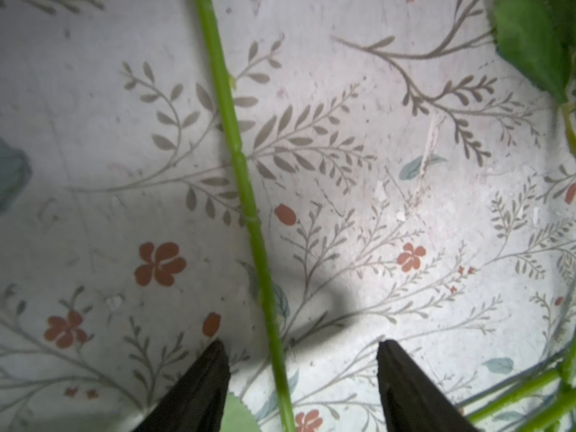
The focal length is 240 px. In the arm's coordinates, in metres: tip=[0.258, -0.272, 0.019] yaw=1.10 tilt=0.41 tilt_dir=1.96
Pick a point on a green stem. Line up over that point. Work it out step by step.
Green stem: at (208, 20)
Going straight down, the gripper lands at: (295, 340)
Error right in the picture ≈ -0.028 m
Error up in the picture ≈ 0.109 m
Picture right, in the arm's axes = (cos(yaw), sin(yaw)) = (cos(1.10), sin(1.10)) = (0.454, 0.891)
Picture up, in the arm's axes = (-sin(yaw), cos(yaw)) = (-0.891, 0.454)
Move = error right · picture right + error up · picture up = -0.028 · (0.454, 0.891) + 0.109 · (-0.891, 0.454) = (-0.110, 0.025) m
New position = tip + move = (0.258, -0.272) + (-0.110, 0.025) = (0.148, -0.247) m
Length of the move = √((-0.110)² + 0.025²) = 0.113 m
Lined up before moving (within 0.02 m)? 0.113 ≥ 0.02, so no
